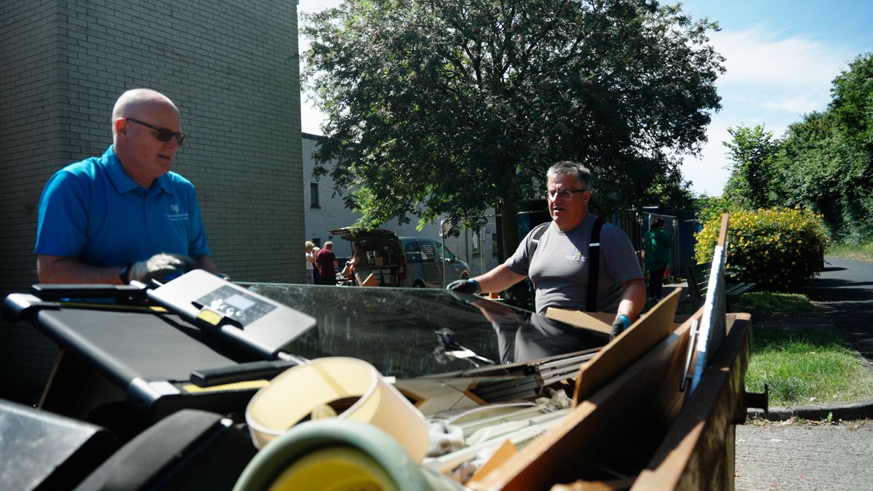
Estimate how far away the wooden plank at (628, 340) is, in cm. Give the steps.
Endpoints: (681, 288), (575, 406)
True span ≈ 35.0 cm
Span in pixels = √((681 − 575)² + (406 − 288)²) = 159 px
Focal length ≈ 660 px
Depth = focal length × true span / span in pixels = 660 × 35.0 / 159 = 145.3 cm
